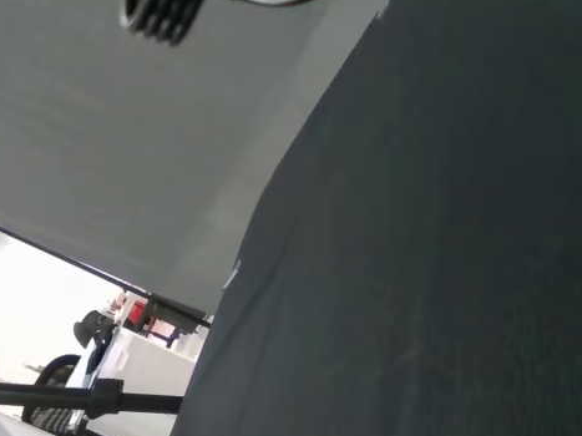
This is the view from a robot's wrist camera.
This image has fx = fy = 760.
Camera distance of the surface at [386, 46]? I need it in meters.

I'd say 0.670 meters.

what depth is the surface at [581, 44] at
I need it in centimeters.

The camera is 28.9 centimeters from the surface at [581, 44].

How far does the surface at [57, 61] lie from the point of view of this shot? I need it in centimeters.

That's 200.6 centimeters.

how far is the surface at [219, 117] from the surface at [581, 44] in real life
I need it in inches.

roughly 71.4 inches

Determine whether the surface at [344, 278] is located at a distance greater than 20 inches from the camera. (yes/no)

no

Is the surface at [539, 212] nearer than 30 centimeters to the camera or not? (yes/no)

yes

